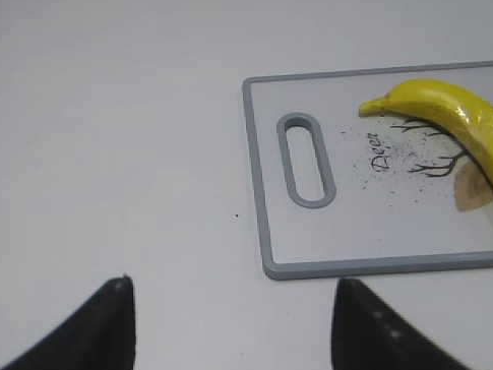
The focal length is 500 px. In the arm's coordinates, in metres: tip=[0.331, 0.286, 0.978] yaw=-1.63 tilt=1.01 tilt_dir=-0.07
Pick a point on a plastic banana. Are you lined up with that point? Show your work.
Plastic banana: at (443, 104)
Where the gripper would land if lowered straight down: below the picture
Gap right in the picture ~ 0.186 m
Gap up in the picture ~ 0.270 m
Picture right, in the arm's axes = (cos(yaw), sin(yaw)) = (cos(-1.63), sin(-1.63)) = (-0.059, -0.998)
Picture up, in the arm's axes = (-sin(yaw), cos(yaw)) = (0.998, -0.059)
Move = gap right * picture right + gap up * picture up = 0.186 * (-0.059, -0.998) + 0.270 * (0.998, -0.059) = (0.258, -0.202) m
Goal = tip + move = (0.331, 0.286) + (0.258, -0.202) = (0.589, 0.084) m
Distance to move = sqrt(0.258**2 + (-0.202)**2) = 0.328 m
Lined up (within 0.02 m)? 0.328 >= 0.02, so no
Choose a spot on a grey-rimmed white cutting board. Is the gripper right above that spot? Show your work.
Grey-rimmed white cutting board: at (401, 205)
Where the gripper would land if lowered straight down: below the picture
Gap right in the picture ~ 0.140 m
Gap up in the picture ~ 0.181 m
Picture right, in the arm's axes = (cos(yaw), sin(yaw)) = (cos(-1.63), sin(-1.63)) = (-0.059, -0.998)
Picture up, in the arm's axes = (-sin(yaw), cos(yaw)) = (0.998, -0.059)
Move = gap right * picture right + gap up * picture up = 0.140 * (-0.059, -0.998) + 0.181 * (0.998, -0.059) = (0.172, -0.150) m
Goal = tip + move = (0.331, 0.286) + (0.172, -0.150) = (0.503, 0.136) m
Distance to move = sqrt(0.172**2 + (-0.150)**2) = 0.228 m
Lined up (within 0.02 m)? 0.228 >= 0.02, so no
